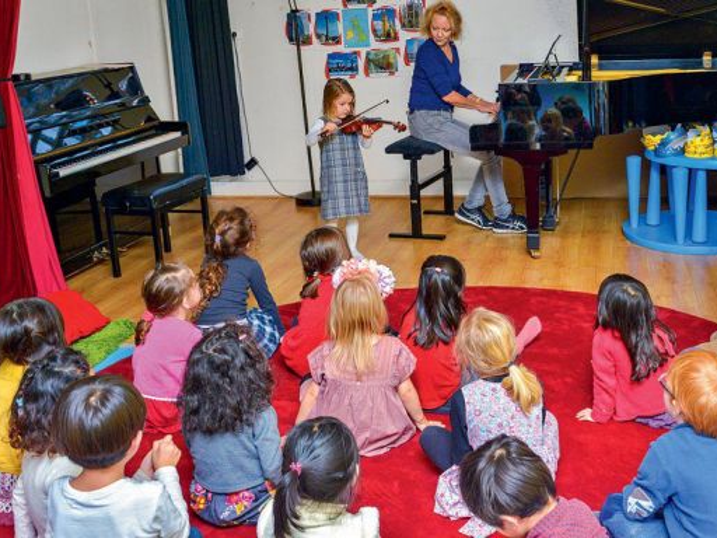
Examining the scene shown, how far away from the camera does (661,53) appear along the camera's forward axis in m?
6.08

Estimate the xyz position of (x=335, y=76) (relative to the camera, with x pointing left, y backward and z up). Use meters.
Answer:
(0.17, -7.38, 1.39)

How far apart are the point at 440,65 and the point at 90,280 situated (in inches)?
94.1

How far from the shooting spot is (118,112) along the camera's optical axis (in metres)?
6.35

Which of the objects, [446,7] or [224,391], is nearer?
[224,391]

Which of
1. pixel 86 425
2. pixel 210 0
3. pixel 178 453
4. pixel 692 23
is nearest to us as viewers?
pixel 86 425

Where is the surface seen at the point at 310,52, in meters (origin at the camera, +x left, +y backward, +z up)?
(0.35, -7.40, 1.57)

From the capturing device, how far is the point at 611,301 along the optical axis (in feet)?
11.2

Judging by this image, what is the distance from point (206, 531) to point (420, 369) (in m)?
0.99

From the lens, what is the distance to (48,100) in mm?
5810

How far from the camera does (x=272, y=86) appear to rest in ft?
24.8

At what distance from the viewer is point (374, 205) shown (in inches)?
286

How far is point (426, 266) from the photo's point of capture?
3702mm

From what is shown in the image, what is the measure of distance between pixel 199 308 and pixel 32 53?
290 centimetres

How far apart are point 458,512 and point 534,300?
2030 mm

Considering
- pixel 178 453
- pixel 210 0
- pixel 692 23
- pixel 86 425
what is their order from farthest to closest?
1. pixel 210 0
2. pixel 692 23
3. pixel 178 453
4. pixel 86 425

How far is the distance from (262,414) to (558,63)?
3.94 meters

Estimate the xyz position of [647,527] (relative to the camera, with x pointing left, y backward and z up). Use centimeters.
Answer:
(-77, -270, -69)

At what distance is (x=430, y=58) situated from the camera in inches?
237

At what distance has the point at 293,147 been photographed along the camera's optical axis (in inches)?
303

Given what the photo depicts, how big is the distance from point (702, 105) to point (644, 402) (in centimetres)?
262

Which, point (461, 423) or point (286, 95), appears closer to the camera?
point (461, 423)

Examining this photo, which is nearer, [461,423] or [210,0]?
[461,423]
